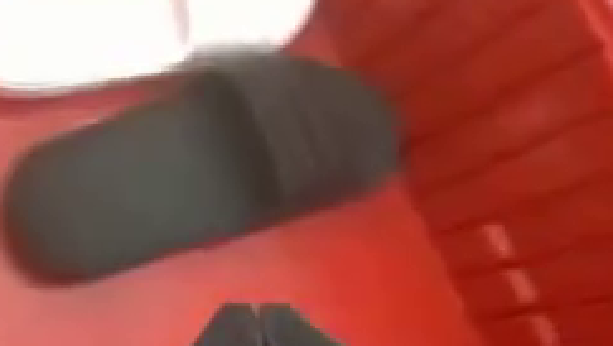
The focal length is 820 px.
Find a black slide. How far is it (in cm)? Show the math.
Location: (271, 140)
Opposite edges: (172, 92), (221, 238)
Span in the image = √((221 - 172)² + (238 - 92)²) = 154 px
Real span ≈ 9.5 cm
Depth = focal length · real span / span in the image = 820 · 9.5 / 154 = 50.6 cm
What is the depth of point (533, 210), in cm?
49.0
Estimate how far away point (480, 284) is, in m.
0.554
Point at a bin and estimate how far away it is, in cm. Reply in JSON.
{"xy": [551, 284], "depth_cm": 50.0}
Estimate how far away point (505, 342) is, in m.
0.554
